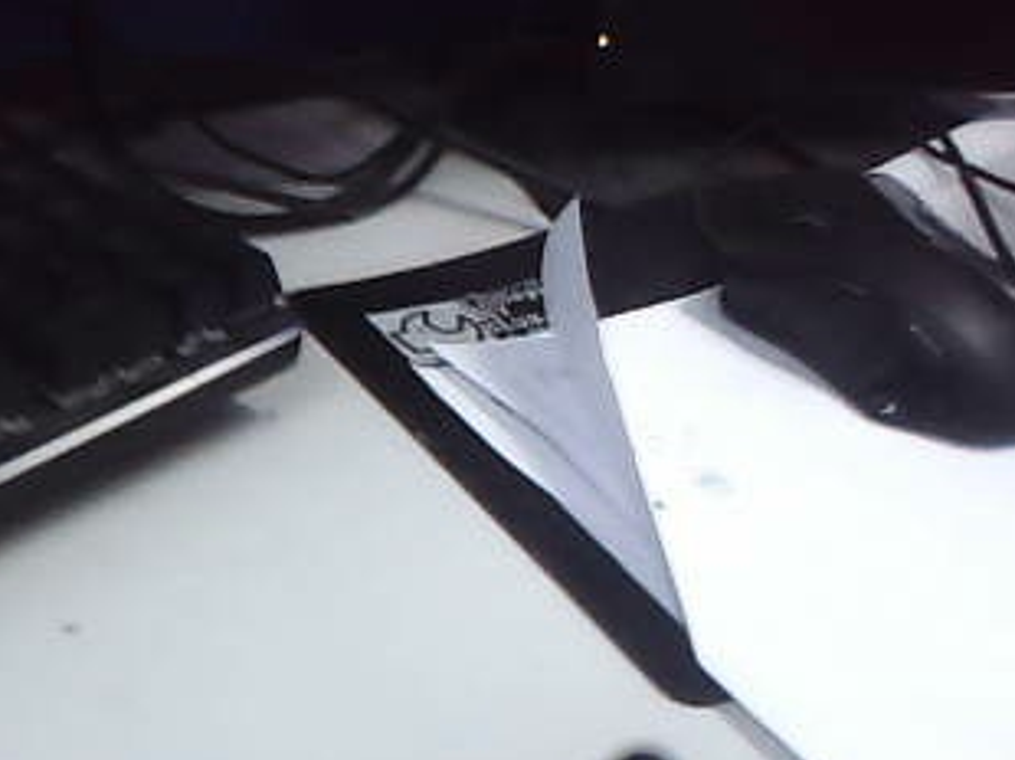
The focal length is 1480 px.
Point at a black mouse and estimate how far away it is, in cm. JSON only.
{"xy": [898, 342], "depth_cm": 44.4}
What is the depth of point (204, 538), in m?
0.350
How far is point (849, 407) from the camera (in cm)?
44.9
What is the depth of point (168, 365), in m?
0.351
